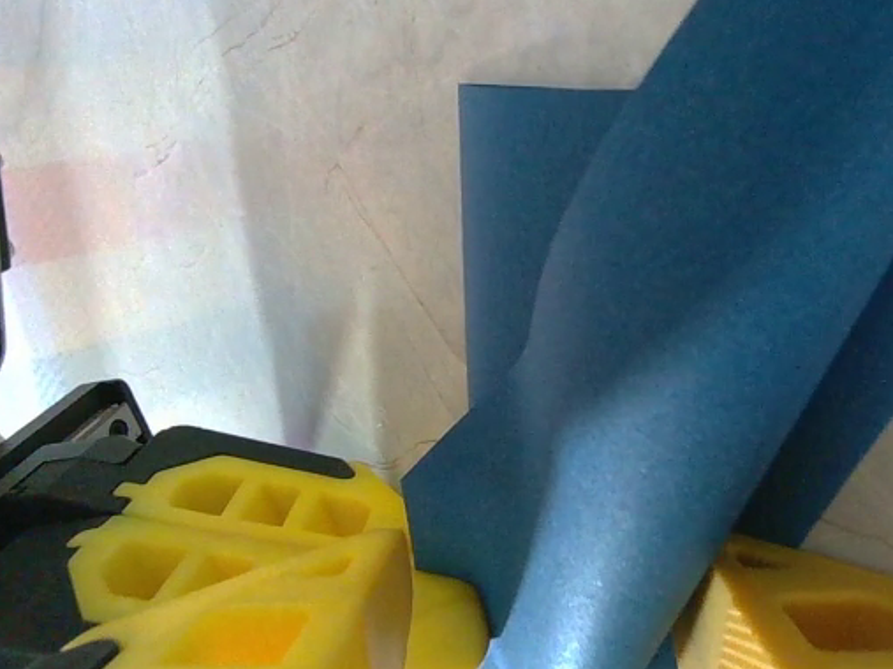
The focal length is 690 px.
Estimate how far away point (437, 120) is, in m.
0.103
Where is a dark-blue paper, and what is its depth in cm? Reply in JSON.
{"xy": [726, 257], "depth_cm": 6.7}
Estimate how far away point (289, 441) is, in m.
0.169
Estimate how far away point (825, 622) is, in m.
0.072
